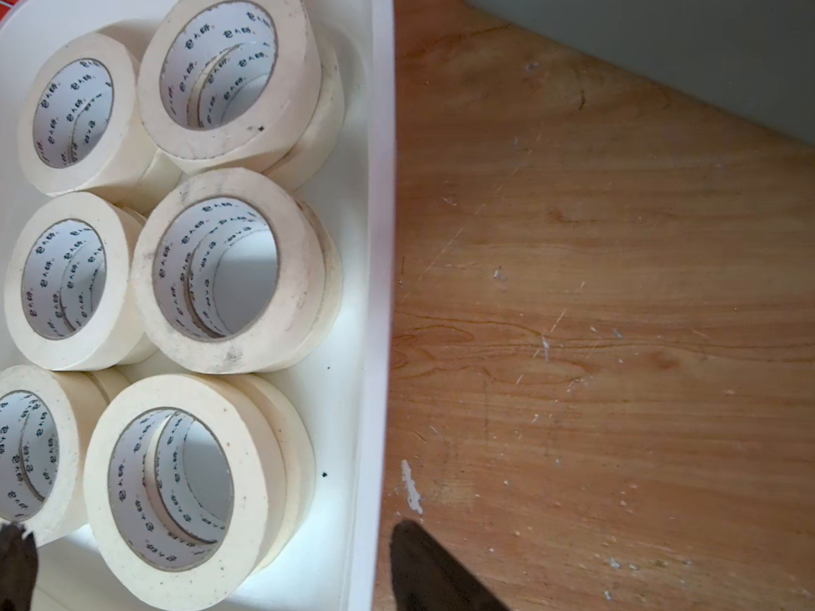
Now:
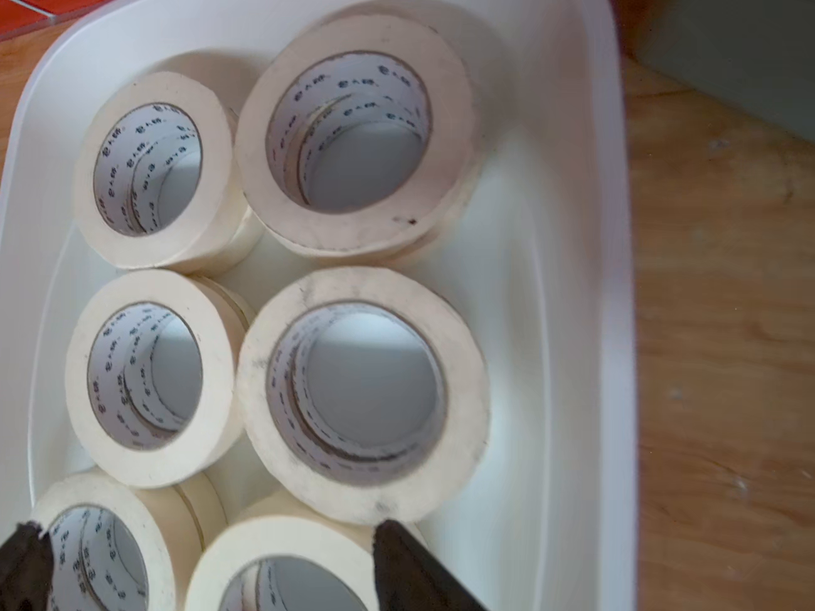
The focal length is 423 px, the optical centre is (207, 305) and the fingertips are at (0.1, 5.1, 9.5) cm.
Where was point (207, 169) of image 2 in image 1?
[116, 106]
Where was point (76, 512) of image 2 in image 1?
[12, 405]
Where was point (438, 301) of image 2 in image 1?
[276, 188]
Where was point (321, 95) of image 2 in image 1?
[212, 45]
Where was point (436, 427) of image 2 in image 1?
[273, 288]
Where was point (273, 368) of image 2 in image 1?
[160, 261]
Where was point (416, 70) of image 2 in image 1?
[268, 11]
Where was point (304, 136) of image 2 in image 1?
[203, 82]
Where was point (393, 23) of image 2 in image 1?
out of view
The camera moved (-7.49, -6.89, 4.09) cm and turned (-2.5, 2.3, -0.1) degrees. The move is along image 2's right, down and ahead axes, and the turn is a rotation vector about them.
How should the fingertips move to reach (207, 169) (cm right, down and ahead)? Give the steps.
In image 1: (116, 106)
Lens distortion: small
Corrected for the turn = (116, 106) rotated by (2.5, -2.3, 0.1) degrees = (96, 81)
Disparity in x = 96 − 207 = -111 px
Pixels from centre = 96 − 207 = -111 px
Depth = (focal length × move right − pixels from centre × move ahead) / disparity = (423 × (-7.49) − (-111) × 4.09) / (-111) = (-3168.27 − (-453.99)) / (-111) = -2714.28 / (-111) = 24.5 cm
Right of the camera ≈ 0.0 cm
Down from the camera ≈ -7.3 cm
From the fingertips = (right, down, depth) − fingertips = (0.0, -7.3, 24.5) − (0.1, 5.1, 9.5) = (-0.1, -12.4, 15.0) cm
Is that point where the fingertips would close? no
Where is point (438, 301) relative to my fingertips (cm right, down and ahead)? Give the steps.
In image 1: (276, 188)
Lens distortion: small
Corrected for the turn = (276, 188) rotated by (2.5, -2.3, 0.1) degrees = (260, 169)
Disparity in x = 260 − 438 = -178 px
Pixels from centre = 260 − 207 = 53 px
Depth = (focal length × move right − pixels from centre × move ahead) / disparity = (423 × (-7.49) − 53 × 4.09) / (-178) = (-3168.27 − 216.77) / (-178) = -3385.04 / (-178) = 19.0 cm
Right of the camera = (x − centre x) × depth / focal length = (438 − 207) × 19.0 / 423 = 10.4 cm
Down from the camera = (y − centre y) × depth / focal length = (301 − 305) × 19.0 / 423 = -0.2 cm
From the fingertips = (right, down, depth) − fingertips = (10.4, -0.2, 19.0) − (0.1, 5.1, 9.5) = (10.3, -5.3, 9.5) cm
Is that point where the fingertips would close? no
